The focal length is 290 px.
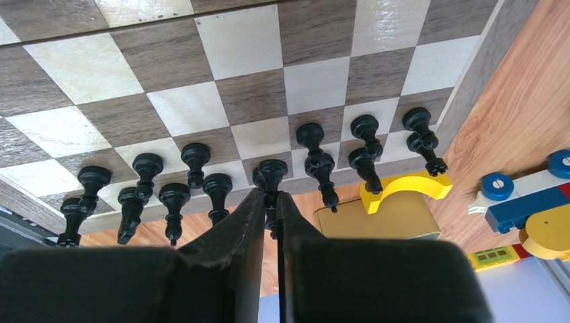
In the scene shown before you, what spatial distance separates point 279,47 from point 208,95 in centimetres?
3.9

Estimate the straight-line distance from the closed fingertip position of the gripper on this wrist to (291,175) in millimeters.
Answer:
49

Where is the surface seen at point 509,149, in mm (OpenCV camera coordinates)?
(214, -10, 268)

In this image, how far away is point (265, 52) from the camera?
0.12 meters

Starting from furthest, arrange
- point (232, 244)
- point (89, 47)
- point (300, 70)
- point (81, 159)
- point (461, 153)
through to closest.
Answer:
point (461, 153) > point (81, 159) > point (300, 70) > point (89, 47) > point (232, 244)

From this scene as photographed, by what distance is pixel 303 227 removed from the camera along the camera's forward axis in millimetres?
94

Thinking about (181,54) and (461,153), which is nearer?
(181,54)

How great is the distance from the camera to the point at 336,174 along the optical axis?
0.21 m

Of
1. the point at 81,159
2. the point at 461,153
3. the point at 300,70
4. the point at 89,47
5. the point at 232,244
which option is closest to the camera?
the point at 232,244

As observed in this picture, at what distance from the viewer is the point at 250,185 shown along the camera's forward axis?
198 millimetres

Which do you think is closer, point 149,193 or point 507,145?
point 149,193

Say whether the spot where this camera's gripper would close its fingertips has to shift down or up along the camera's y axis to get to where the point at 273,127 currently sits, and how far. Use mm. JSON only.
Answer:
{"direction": "up", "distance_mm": 35}

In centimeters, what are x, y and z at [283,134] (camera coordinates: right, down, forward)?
(0.1, -1.4, 16.3)

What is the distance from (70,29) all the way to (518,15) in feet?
0.59

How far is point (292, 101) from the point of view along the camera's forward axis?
145mm

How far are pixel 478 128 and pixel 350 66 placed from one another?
0.540 feet

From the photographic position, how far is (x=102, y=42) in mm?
105

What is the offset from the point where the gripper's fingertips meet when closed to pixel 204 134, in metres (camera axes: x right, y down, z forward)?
(-0.035, -0.032, 0.003)

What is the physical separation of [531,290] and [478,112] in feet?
1.96

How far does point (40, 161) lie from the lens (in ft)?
0.48

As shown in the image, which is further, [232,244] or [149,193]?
[149,193]

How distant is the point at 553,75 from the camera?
0.650 feet

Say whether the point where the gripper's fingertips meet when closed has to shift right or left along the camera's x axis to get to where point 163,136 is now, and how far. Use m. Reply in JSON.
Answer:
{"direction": "left", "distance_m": 0.055}

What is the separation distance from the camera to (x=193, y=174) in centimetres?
14.9

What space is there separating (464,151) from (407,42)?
0.573 ft

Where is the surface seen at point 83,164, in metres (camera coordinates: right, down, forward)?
(-0.107, 0.002, 0.154)
